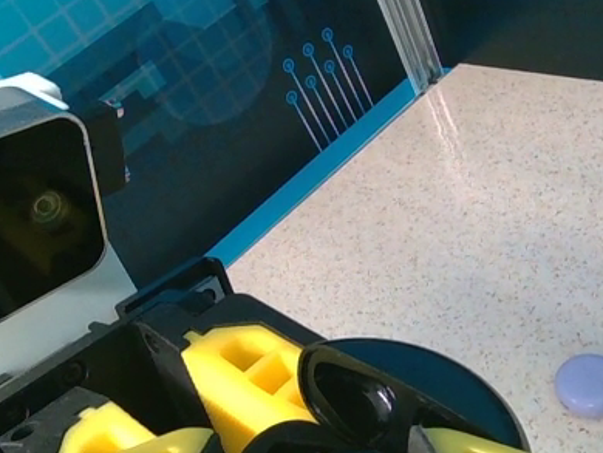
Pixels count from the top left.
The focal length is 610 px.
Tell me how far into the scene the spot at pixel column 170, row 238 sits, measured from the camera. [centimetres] Looks like 79.9 cm.
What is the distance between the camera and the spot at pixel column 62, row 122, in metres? That's 0.138 m.
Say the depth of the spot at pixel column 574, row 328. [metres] Maybe 0.492 m.
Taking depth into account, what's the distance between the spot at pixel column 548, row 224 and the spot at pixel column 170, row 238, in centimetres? About 46.4 cm apart.
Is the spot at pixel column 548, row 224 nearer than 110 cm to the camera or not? Yes
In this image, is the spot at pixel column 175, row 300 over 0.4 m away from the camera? No
